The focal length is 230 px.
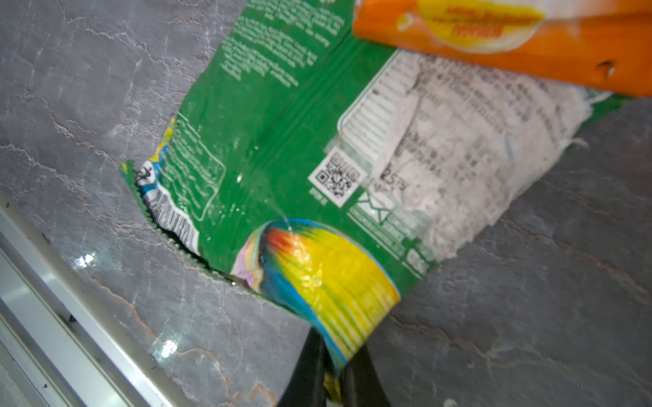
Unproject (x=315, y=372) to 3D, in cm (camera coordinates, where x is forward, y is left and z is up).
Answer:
(6.7, 0.5, -4.8)

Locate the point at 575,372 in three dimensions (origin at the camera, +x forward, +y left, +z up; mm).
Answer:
(84, -89, -60)

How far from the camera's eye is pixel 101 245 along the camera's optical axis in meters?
0.13

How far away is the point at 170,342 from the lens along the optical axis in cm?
11.9

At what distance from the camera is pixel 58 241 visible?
0.14m

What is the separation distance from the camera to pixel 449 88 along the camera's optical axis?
0.07 m

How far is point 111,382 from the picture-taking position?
4.89 inches

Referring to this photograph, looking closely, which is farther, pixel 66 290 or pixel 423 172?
pixel 66 290

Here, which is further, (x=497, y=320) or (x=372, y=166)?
(x=497, y=320)

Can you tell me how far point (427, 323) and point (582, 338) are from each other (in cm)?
5.3

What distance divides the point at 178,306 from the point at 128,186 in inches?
2.59

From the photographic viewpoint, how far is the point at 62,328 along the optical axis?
0.430 feet

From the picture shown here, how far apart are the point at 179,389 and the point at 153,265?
0.197 ft

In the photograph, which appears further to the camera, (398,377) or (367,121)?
(398,377)

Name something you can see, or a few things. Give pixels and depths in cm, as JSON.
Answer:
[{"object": "green packet", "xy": [275, 141], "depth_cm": 7.7}, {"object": "orange packet", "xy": [493, 39], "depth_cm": 6.1}]

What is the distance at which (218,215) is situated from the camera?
0.270ft

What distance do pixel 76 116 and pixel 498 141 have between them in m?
0.21

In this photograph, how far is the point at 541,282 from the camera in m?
0.09
